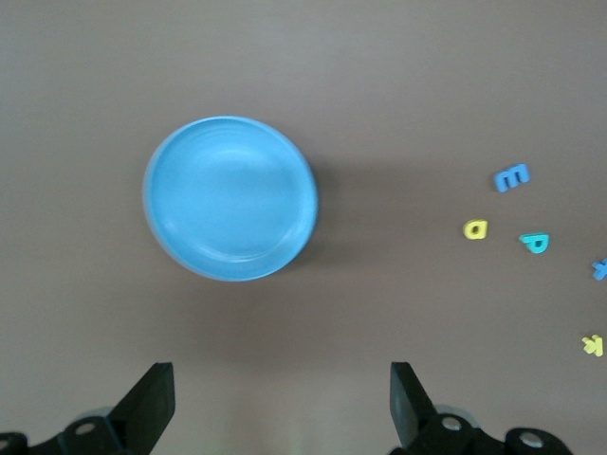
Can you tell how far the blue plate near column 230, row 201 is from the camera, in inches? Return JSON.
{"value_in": 17.3}
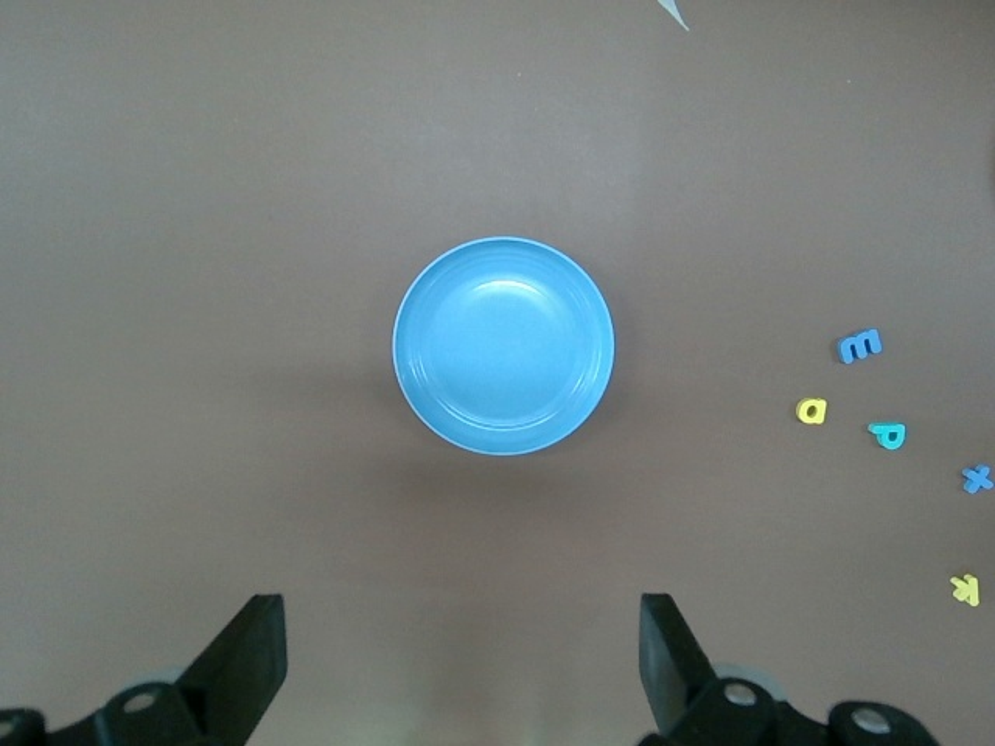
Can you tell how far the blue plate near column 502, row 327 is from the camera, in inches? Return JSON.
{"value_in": 21.6}
